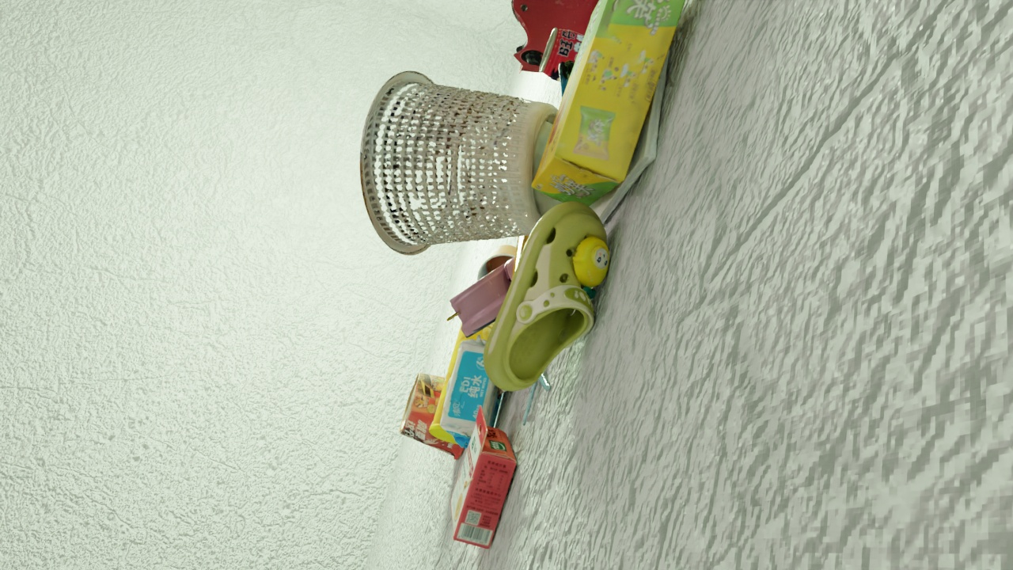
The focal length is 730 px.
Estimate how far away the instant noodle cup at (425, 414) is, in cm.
123.5
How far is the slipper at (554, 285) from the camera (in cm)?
67.4
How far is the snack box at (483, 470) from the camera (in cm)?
82.9
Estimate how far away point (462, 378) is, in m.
1.123
